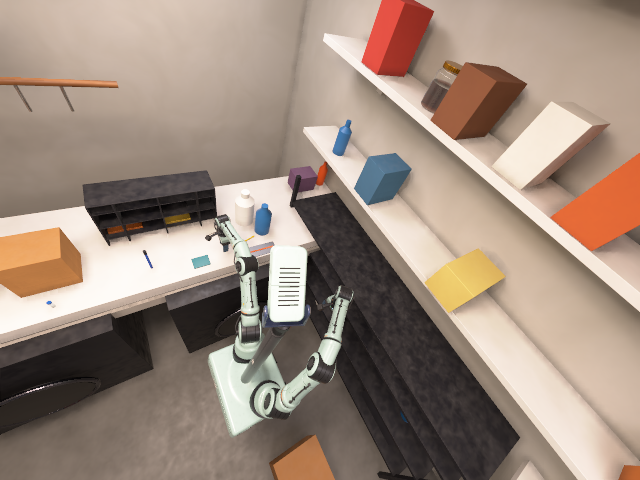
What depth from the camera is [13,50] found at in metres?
1.35

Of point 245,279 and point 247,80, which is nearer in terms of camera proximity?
point 245,279

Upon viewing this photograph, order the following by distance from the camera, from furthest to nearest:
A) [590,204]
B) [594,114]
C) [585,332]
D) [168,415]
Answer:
[168,415]
[585,332]
[594,114]
[590,204]

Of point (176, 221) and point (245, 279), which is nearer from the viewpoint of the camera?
point (245, 279)

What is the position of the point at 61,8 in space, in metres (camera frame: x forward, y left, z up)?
(1.319, 1.323, 1.185)

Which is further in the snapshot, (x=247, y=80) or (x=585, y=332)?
(x=247, y=80)

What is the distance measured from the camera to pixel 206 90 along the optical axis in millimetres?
1936

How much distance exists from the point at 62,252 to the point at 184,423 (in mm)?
1361

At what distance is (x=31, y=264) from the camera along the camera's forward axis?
41.89 inches

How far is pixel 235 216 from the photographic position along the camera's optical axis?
1701 millimetres

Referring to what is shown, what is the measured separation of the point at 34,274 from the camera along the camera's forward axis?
1.11 metres

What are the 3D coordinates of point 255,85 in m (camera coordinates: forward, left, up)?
(2.082, 0.521, 1.248)

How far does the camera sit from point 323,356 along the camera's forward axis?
948mm

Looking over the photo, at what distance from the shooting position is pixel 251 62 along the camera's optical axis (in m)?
1.94

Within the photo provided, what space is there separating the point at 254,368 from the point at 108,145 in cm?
196.8

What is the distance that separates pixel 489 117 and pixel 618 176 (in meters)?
0.43

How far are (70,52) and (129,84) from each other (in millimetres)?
286

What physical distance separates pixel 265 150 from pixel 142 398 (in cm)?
227.6

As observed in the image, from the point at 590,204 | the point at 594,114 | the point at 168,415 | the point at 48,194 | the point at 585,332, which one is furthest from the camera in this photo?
the point at 48,194

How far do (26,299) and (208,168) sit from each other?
1.63 meters

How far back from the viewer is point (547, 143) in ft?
2.41

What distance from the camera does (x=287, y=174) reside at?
9.100 ft

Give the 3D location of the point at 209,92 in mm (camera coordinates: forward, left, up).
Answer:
(1956, 839, 1120)
